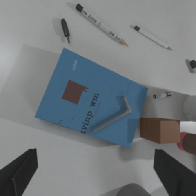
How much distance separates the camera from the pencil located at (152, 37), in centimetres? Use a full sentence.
Seen from the camera, the pencil located at (152, 37) lies at a depth of 33.0 cm.
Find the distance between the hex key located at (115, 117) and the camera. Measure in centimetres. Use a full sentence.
From where the picture was taken, the hex key located at (115, 117) is about 25.5 cm away.
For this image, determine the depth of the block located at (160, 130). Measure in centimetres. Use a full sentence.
The block located at (160, 130) appears at a camera distance of 26.0 cm.
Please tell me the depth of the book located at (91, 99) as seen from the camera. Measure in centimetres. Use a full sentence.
Measured from the camera, the book located at (91, 99) is 24.9 cm away.
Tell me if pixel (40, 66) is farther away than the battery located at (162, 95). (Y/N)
N.
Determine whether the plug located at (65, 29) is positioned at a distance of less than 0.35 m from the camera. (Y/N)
Y.
